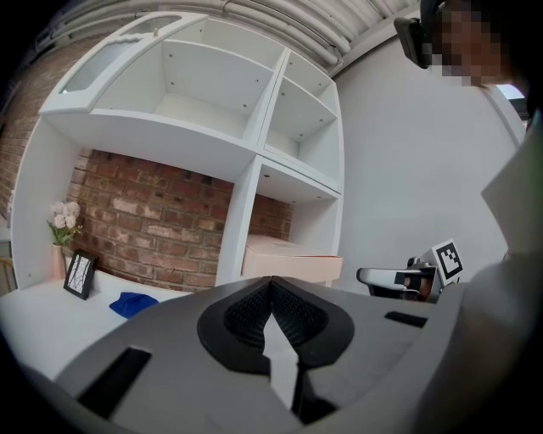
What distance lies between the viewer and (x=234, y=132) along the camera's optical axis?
0.454m

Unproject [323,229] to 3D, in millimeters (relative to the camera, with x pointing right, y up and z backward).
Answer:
(165, -41, -384)

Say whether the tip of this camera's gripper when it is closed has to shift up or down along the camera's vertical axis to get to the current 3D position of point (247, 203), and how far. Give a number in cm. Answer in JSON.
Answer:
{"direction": "up", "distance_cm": 7.8}

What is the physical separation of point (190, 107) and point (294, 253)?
0.640m

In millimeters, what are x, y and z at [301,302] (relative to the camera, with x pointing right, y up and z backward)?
(19, -53, -69)

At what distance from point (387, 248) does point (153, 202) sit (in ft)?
3.148

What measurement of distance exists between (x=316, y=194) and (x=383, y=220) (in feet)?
1.307

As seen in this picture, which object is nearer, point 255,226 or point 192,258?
point 192,258

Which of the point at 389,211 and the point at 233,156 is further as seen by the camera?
the point at 389,211

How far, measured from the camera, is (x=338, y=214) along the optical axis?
35.3cm

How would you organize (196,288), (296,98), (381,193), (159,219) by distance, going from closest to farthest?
(296,98) < (159,219) < (196,288) < (381,193)

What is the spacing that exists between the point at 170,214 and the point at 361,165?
3.110ft

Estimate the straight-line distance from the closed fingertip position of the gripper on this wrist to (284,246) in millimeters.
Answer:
228

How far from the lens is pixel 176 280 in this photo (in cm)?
40.8

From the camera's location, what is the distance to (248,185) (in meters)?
0.247

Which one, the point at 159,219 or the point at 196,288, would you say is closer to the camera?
the point at 159,219

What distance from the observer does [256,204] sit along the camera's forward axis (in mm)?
566

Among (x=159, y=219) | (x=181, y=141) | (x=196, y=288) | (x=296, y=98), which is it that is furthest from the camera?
(x=196, y=288)

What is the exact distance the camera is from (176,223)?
421 mm

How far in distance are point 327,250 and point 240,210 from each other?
0.273 metres

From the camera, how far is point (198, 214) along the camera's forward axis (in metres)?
0.460

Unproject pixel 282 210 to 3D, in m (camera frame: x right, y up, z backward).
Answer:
(0.060, 0.028, -0.628)

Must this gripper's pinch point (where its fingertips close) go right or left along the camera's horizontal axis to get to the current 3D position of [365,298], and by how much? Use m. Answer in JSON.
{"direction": "right", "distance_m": 0.050}

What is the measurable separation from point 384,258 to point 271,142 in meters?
0.715

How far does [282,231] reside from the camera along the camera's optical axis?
0.627 metres

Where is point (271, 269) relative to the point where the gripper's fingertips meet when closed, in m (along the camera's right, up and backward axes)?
(-0.006, -0.037, -0.101)

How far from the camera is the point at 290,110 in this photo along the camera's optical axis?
0.411 meters
